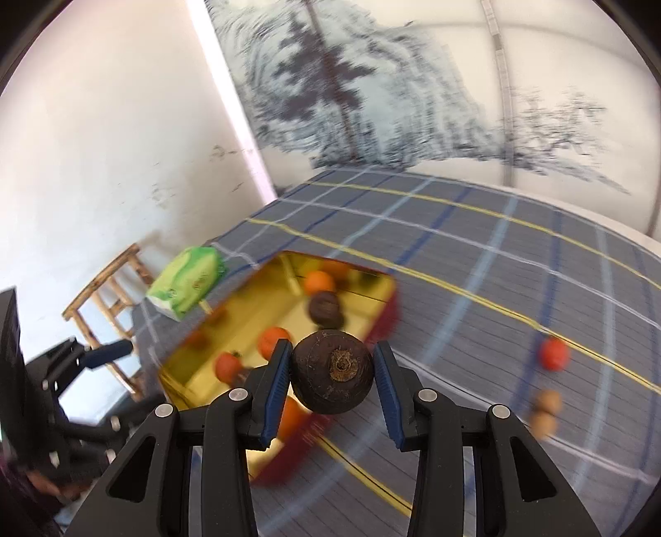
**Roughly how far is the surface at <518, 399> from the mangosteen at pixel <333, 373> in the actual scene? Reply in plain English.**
Straight-line distance, the surface at <518, 399> to the mangosteen at pixel <333, 373>: 7.3 in.

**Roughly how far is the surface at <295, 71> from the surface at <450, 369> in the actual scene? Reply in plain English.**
Straight-line distance, the surface at <295, 71> to the surface at <450, 369>: 36.4 in.

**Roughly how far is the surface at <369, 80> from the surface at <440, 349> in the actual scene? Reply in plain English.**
Straight-line distance, the surface at <369, 80> to the surface at <440, 349>: 28.5 in.

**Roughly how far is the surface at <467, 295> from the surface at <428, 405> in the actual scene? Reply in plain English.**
Straight-line distance, the surface at <467, 295> to the surface at <428, 405>: 9.3 in.

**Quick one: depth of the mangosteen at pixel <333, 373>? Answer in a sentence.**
From the lens, the mangosteen at pixel <333, 373> is about 4.3 in away.

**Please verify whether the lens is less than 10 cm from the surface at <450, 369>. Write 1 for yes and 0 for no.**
0

